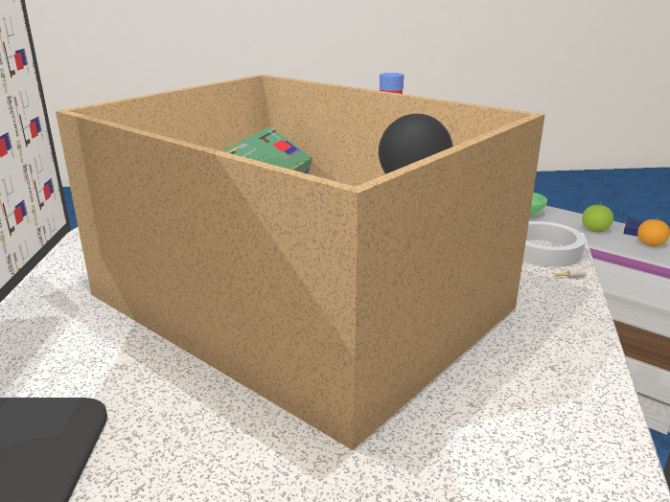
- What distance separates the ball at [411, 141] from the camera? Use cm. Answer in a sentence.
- In camera coordinates, the ball at [411, 141] has a depth of 58.1 cm.
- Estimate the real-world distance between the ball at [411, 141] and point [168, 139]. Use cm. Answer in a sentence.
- The distance of the ball at [411, 141] from point [168, 139] is about 22.5 cm.
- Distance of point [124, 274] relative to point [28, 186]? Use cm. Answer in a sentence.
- The estimated distance from point [124, 274] to point [28, 186] is 14.4 cm.
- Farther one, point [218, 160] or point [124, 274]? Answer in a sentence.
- Of point [218, 160] and point [124, 274], the more remote from the camera is point [124, 274].
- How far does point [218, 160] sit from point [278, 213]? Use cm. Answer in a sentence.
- In the real scene, point [278, 213] and point [218, 160] are separated by 7.2 cm, point to point.
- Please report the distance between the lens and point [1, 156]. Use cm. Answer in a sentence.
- The z-distance from the camera to point [1, 156] is 50.0 cm.
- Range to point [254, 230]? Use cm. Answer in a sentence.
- Measured from the camera, point [254, 230] is 48.0 cm away.
